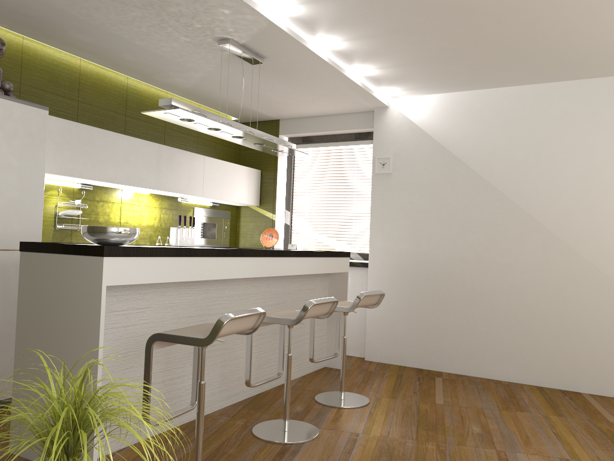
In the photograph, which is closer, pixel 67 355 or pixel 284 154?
pixel 67 355

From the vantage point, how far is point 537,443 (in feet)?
10.9

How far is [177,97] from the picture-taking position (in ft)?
18.4

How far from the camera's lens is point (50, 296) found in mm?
2758

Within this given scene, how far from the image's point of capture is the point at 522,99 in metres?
4.96

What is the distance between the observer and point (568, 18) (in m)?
3.54

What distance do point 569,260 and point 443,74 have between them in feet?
6.54

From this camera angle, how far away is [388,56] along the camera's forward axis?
4.37m

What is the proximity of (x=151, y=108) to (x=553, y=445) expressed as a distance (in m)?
4.46

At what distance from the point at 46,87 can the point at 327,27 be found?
2308 millimetres

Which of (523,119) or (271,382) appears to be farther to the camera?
(523,119)

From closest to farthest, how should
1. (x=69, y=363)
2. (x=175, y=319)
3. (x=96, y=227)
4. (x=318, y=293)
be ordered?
(x=69, y=363) < (x=96, y=227) < (x=175, y=319) < (x=318, y=293)

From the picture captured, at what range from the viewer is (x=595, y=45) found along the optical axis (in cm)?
397

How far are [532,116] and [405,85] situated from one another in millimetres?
1198

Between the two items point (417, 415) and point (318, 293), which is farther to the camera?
point (318, 293)

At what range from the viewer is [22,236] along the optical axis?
364 cm

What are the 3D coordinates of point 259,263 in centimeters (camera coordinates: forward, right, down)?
(378, -33, 23)

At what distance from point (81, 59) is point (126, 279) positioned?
2724 millimetres

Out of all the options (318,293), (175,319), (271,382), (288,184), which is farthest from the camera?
(288,184)

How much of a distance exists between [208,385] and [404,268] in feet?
8.35

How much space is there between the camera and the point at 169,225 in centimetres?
555

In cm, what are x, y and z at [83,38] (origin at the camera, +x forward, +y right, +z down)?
(402, -169, -145)

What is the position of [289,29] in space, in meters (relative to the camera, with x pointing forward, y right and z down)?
(3.78, -0.12, -1.43)
